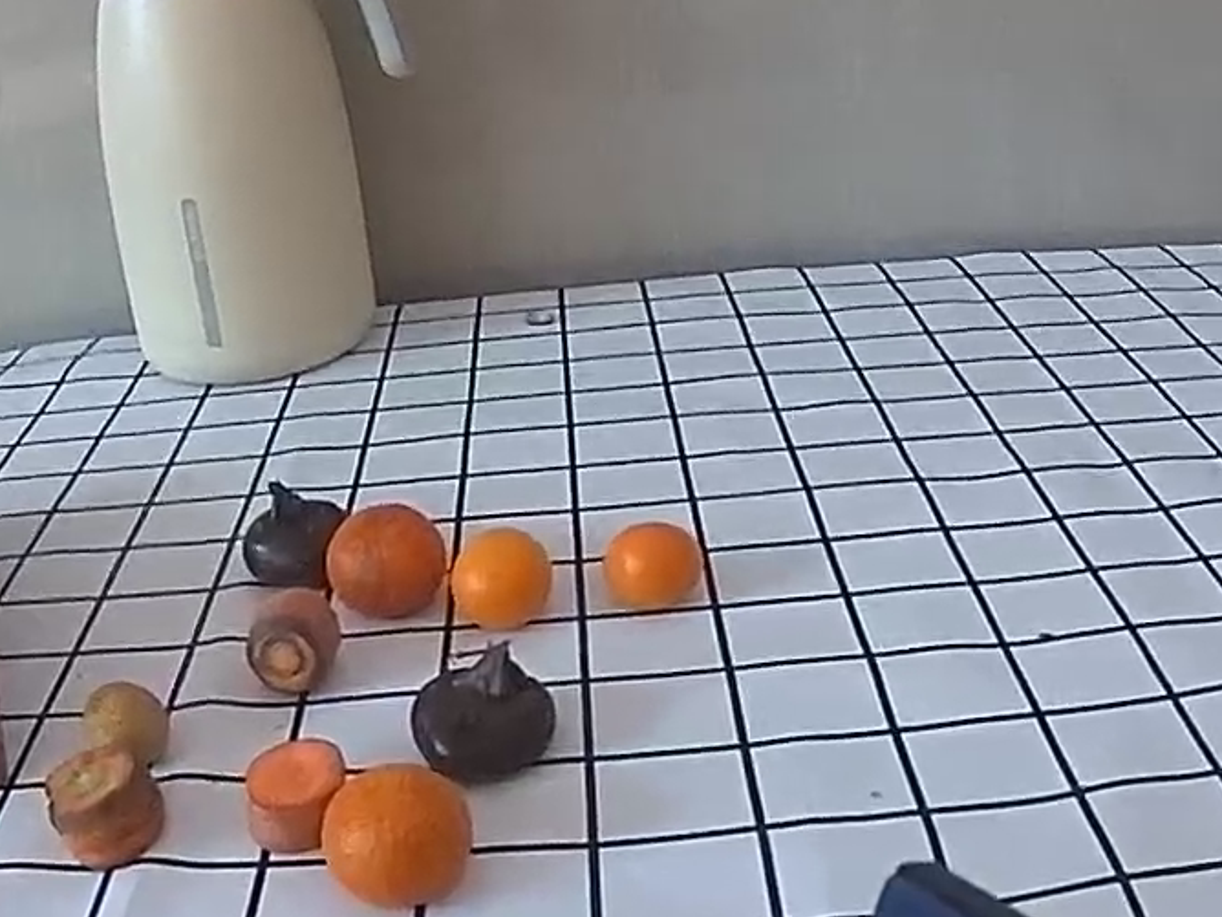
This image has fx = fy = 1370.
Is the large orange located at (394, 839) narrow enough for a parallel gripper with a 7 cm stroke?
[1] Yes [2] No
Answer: 1
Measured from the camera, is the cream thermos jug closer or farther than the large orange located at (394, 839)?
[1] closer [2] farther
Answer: 2
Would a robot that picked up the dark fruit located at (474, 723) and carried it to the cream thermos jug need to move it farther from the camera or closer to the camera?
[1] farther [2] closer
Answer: 1
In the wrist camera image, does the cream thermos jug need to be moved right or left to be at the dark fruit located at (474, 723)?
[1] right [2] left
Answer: 1
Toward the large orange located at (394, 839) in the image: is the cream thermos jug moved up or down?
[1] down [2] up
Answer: 1
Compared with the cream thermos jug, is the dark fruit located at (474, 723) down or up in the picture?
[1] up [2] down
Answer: 2
